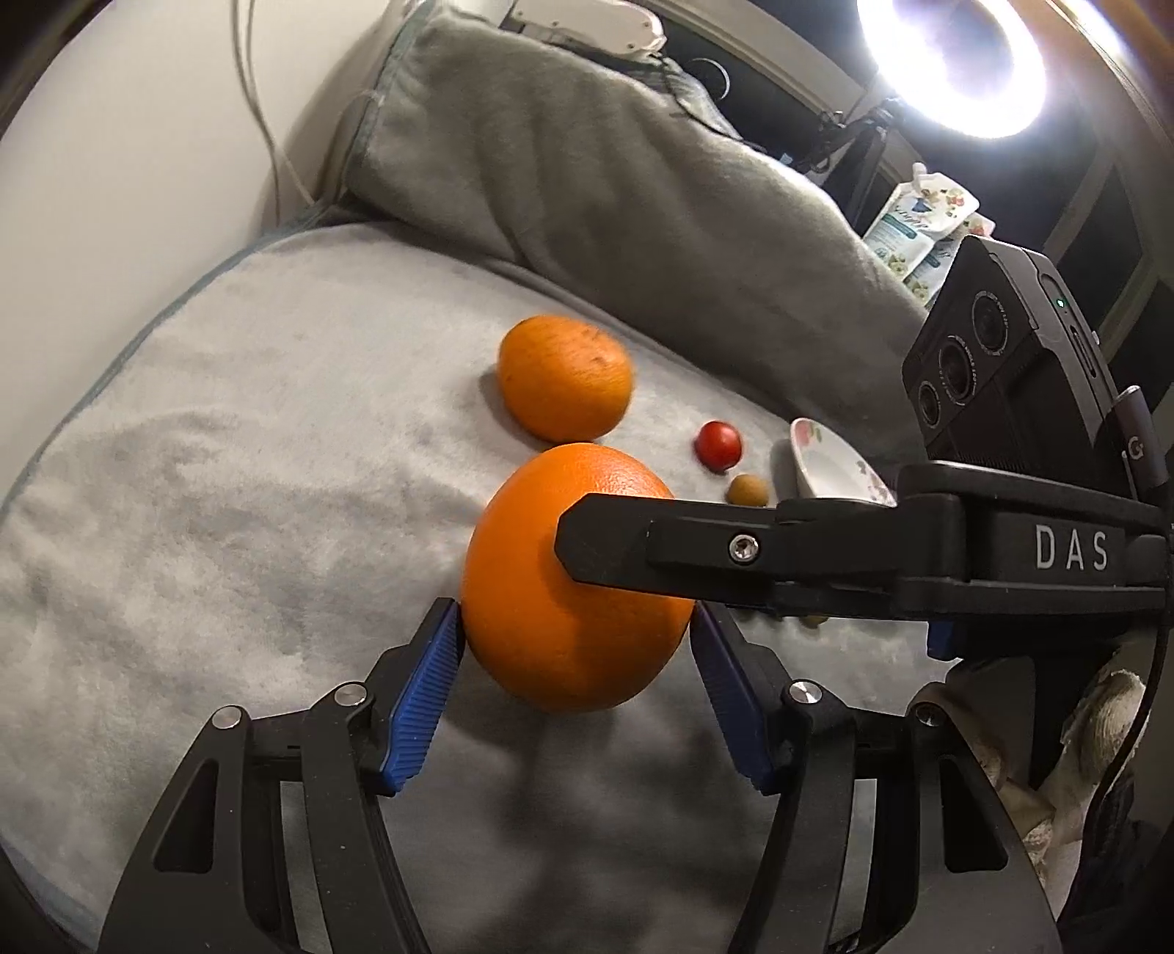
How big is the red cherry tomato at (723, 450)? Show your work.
Real span: about 3.3 cm
Edge pixels: (701, 428), (736, 463)
Span in the image = sqrt((736 - 701)^2 + (463 - 428)^2) = 49 px
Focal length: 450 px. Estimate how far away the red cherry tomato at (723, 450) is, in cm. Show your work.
Depth = focal length * real span / span in the image = 450 * 3.3 / 49 = 30.3 cm
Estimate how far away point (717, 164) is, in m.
0.259
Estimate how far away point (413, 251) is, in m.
0.297
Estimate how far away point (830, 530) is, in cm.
5.9
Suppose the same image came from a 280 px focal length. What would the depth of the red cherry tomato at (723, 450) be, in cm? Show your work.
Depth = focal length * real span / span in the image = 280 * 3.3 / 49 = 18.9 cm
